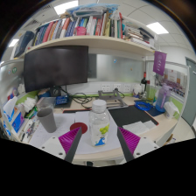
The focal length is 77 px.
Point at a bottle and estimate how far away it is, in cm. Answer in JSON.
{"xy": [100, 122], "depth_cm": 18.5}
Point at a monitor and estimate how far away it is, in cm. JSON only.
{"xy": [55, 66], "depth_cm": 47.2}
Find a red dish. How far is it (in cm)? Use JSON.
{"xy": [76, 124], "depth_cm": 36.7}
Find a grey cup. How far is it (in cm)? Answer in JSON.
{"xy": [46, 119], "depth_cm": 25.0}
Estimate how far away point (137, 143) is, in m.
0.076
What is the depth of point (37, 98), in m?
0.521
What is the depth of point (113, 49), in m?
0.608
